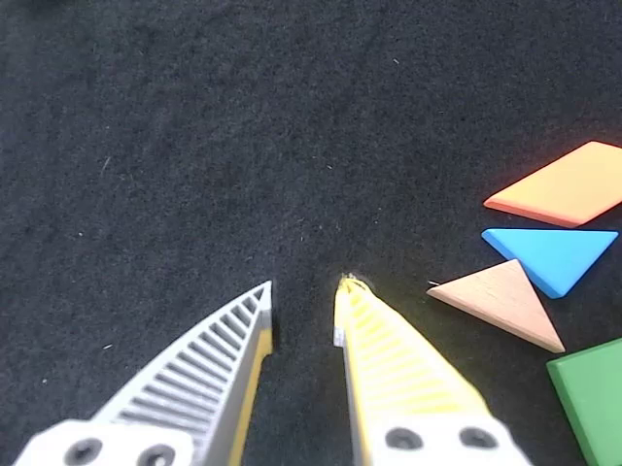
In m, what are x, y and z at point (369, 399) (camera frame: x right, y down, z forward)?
(0.014, 0.035, 0.089)

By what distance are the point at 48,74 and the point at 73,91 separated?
1.5cm

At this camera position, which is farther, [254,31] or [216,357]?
[254,31]

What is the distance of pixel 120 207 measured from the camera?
0.171 m

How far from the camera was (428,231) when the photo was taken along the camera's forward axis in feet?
0.540

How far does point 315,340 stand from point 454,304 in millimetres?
50

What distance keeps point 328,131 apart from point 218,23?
7.0 centimetres

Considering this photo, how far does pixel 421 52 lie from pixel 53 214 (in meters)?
0.161

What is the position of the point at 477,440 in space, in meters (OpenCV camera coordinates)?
(0.030, 0.036, 0.076)

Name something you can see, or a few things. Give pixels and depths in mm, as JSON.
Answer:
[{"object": "black cloth", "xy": [195, 146], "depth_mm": 177}, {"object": "blue triangle", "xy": [554, 254], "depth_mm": 155}, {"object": "wooden triangle", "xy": [501, 302], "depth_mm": 150}]

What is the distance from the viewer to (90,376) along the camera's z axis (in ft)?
0.506

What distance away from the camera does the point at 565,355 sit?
0.152 m

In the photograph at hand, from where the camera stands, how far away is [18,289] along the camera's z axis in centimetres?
16.3

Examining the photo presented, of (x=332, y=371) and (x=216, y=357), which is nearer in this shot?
(x=216, y=357)

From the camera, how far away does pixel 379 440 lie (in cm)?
7.4

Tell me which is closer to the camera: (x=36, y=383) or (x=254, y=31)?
(x=36, y=383)

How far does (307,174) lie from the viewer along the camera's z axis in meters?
0.172

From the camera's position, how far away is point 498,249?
0.160 metres
